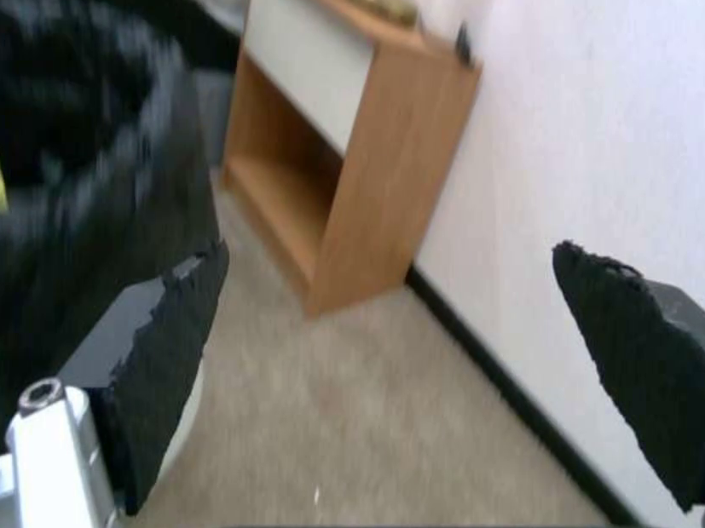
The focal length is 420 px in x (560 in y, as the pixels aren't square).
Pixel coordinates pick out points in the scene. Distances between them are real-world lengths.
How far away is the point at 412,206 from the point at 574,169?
12.78 inches

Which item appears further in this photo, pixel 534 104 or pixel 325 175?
pixel 325 175

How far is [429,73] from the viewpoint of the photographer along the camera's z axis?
756mm

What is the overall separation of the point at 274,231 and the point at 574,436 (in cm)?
68.4

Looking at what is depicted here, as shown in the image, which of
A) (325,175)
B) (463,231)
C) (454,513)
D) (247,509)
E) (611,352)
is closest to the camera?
(611,352)

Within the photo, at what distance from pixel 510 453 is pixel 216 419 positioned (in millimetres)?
550

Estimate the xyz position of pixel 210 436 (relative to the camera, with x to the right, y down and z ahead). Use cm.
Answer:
(-20.7, 19.0, 61.5)

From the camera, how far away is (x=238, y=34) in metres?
0.96

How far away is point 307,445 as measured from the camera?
26.03 inches

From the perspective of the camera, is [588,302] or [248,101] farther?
[248,101]

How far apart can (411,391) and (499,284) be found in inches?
10.48

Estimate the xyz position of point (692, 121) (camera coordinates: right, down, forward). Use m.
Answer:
(0.540, -0.170, 0.642)

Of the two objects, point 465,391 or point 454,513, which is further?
point 465,391

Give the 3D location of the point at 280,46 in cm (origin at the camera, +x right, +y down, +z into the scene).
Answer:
(-14.2, -32.1, 81.5)

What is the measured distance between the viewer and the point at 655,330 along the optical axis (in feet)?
0.28

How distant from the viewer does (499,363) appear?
90.9 centimetres

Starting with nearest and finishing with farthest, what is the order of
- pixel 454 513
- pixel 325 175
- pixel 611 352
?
1. pixel 611 352
2. pixel 454 513
3. pixel 325 175

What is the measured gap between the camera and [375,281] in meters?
0.95

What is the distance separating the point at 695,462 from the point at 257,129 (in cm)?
103.0

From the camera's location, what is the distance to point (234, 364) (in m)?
0.71

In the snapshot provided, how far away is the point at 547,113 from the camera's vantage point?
31.37 inches

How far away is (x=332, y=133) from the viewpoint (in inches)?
29.08

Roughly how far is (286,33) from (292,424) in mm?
542
